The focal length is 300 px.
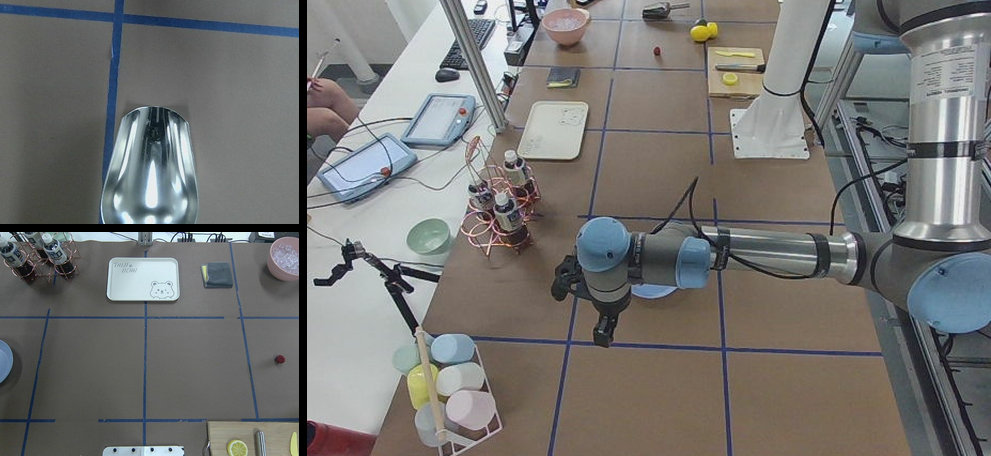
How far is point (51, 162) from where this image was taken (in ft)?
1.12

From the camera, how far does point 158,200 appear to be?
0.31 m

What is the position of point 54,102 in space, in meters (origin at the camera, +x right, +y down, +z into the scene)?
(-0.105, -0.011, 0.335)

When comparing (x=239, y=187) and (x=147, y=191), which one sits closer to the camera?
(x=147, y=191)

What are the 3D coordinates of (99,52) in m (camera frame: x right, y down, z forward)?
(-0.055, -0.066, 0.328)

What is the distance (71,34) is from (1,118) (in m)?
0.12

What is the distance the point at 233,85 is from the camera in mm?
327

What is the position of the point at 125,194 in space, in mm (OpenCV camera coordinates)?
(-25, 86, 314)

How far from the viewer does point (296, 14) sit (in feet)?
1.04

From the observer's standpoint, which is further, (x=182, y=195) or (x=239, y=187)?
(x=239, y=187)

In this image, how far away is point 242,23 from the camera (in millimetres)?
321

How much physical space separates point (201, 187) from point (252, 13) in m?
0.20

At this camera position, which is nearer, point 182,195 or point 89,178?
point 182,195

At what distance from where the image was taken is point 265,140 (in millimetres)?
331

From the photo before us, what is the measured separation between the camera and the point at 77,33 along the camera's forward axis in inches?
12.89

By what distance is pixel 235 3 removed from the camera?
31.9 centimetres

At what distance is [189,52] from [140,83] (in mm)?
65

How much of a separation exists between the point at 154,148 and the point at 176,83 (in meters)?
0.08

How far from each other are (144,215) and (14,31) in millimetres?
244

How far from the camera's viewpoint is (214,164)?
335 millimetres

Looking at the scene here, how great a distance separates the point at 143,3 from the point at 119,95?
4.11 inches
